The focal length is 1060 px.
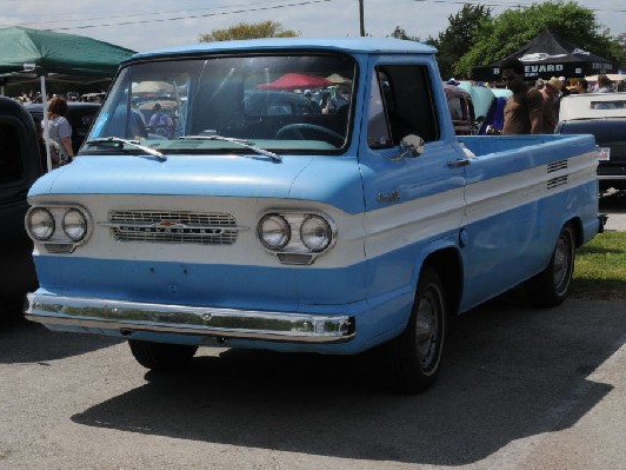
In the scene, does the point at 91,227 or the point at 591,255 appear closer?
the point at 91,227

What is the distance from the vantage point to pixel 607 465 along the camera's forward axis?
15.7 feet

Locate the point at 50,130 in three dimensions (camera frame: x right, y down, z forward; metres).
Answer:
(-3.65, -1.45, 14.69)

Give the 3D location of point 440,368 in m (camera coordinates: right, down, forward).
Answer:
(0.75, 0.78, 6.23)

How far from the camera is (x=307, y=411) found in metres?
5.71

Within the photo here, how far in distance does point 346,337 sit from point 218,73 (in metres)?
1.88

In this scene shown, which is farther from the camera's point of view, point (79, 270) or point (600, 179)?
point (600, 179)

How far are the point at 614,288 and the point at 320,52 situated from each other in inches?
167

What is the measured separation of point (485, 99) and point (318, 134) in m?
18.1

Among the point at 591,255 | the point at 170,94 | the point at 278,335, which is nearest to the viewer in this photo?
the point at 278,335

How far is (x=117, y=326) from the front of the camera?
5440 millimetres

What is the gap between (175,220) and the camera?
532 cm

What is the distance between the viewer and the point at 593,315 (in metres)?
8.06

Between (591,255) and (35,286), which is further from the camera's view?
(591,255)

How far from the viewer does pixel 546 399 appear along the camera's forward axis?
5.85 metres

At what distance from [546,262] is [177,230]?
356cm

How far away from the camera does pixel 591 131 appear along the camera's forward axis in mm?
14966

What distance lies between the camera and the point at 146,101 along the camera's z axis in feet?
20.4

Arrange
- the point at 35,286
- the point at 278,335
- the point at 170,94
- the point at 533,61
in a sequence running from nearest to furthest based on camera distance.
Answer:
the point at 278,335
the point at 170,94
the point at 35,286
the point at 533,61

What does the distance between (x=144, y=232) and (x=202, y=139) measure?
65 cm

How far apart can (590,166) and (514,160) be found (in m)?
1.88

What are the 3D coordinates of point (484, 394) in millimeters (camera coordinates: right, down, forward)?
(971, 901, 5986)

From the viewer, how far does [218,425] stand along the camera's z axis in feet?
18.0
